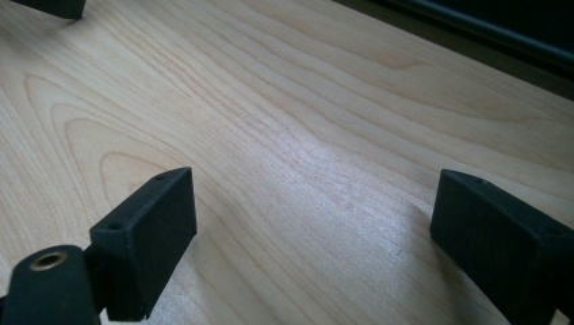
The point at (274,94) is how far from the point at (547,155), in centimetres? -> 12.4
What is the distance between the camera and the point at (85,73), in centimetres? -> 16.4
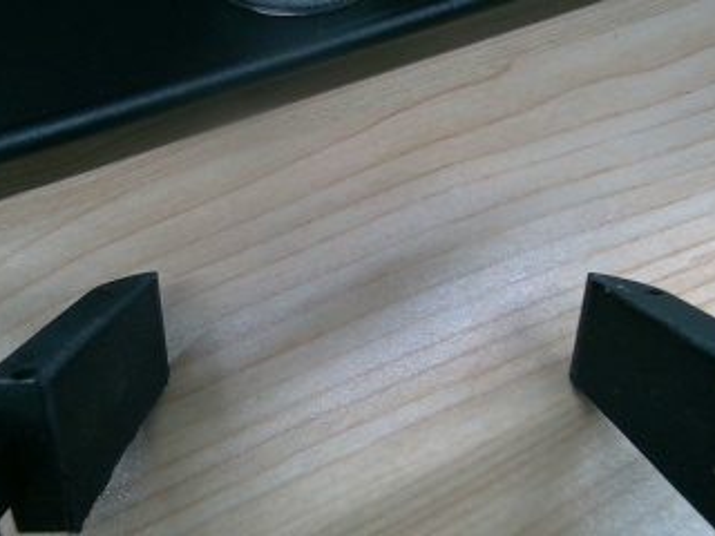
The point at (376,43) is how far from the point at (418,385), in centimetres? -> 9.1
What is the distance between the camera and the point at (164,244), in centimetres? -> 11.7
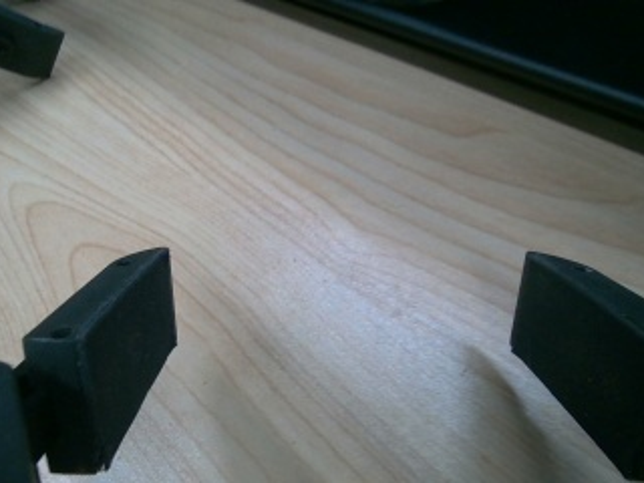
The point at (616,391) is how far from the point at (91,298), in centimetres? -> 8.7
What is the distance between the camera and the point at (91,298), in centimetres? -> 7.1
